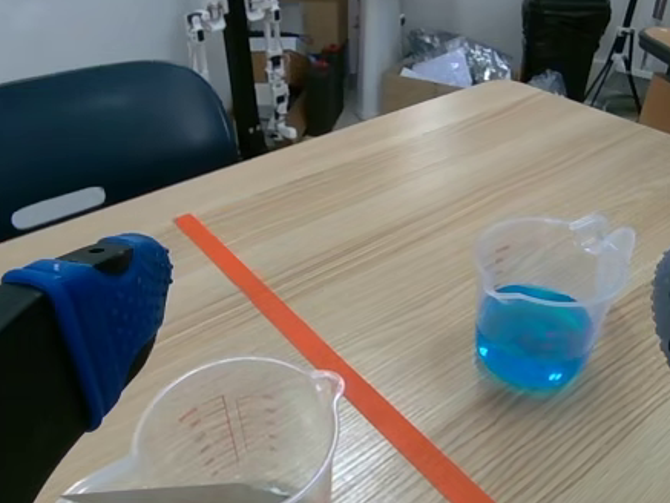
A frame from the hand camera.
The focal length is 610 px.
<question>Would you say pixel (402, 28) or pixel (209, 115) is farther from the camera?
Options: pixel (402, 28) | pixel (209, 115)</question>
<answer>pixel (402, 28)</answer>
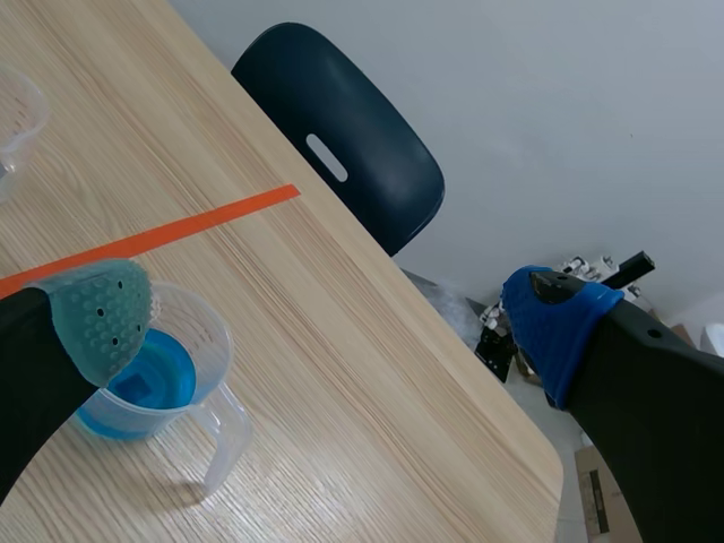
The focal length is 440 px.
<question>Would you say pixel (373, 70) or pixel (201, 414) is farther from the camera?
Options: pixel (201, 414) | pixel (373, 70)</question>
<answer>pixel (373, 70)</answer>
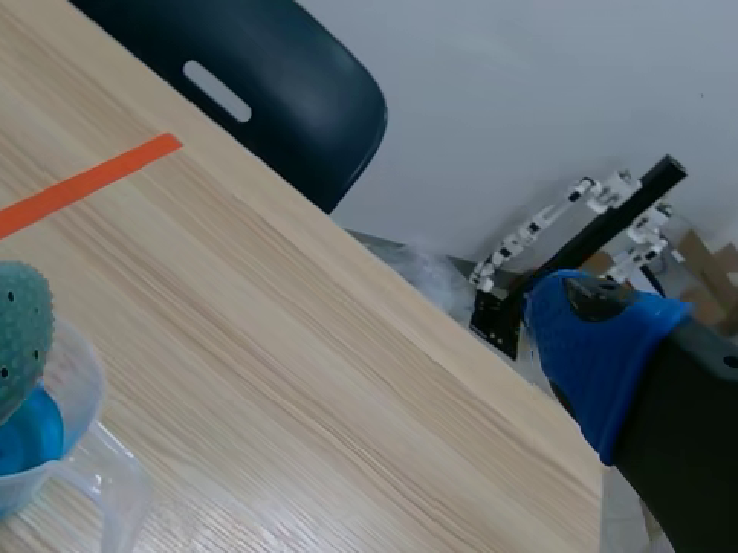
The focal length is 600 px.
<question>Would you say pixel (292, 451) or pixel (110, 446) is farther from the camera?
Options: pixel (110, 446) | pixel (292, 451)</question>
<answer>pixel (292, 451)</answer>
